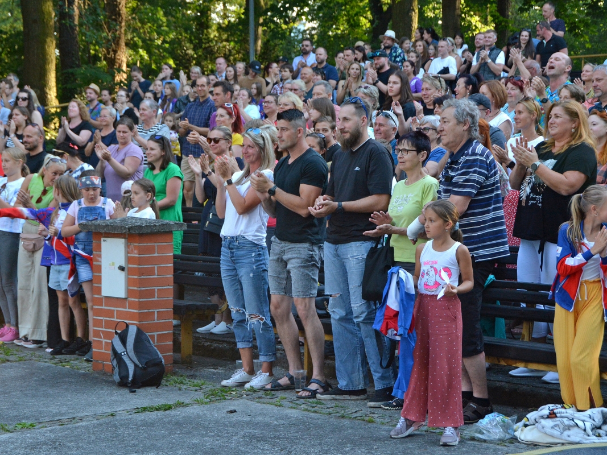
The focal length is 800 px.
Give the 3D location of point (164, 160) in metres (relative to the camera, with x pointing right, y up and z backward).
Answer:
(-1.48, 0.72, -8.57)

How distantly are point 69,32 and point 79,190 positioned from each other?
1446cm

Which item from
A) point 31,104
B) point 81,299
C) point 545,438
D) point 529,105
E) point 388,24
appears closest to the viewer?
point 545,438

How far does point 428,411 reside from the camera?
4897 millimetres

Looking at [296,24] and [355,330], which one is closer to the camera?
[355,330]

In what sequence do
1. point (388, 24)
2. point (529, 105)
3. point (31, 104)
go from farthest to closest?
point (388, 24)
point (31, 104)
point (529, 105)

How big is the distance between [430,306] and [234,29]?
2783cm

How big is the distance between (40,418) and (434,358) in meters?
2.73

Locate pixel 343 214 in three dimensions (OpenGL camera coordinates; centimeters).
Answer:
(30, 10, -594)

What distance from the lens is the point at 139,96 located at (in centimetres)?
1763

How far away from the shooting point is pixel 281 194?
239 inches

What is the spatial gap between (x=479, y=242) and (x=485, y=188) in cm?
37

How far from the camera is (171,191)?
8.44 meters

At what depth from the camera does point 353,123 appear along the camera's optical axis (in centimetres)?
597

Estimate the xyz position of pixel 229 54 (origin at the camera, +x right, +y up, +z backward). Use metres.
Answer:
(-2.94, 6.90, -31.89)

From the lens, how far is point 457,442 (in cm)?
477

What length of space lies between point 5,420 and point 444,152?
421cm

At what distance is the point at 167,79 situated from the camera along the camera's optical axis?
17.4 m

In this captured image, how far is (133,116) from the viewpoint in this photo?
1462 cm

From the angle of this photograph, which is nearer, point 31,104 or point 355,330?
point 355,330

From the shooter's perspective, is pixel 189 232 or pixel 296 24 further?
pixel 296 24

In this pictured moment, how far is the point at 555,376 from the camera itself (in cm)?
591

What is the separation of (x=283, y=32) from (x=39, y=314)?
20.9m
